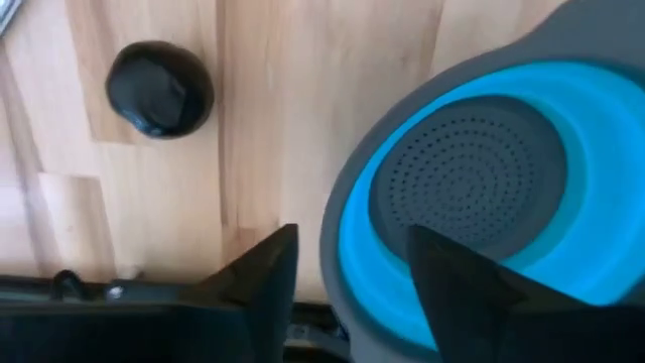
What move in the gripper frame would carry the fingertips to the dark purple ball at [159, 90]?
left: 10.0 cm, up: 4.3 cm, forward: 8.5 cm
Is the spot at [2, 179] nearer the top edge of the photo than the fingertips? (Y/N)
Y
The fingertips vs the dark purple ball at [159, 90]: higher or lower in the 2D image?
lower
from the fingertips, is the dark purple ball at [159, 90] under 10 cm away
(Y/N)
N
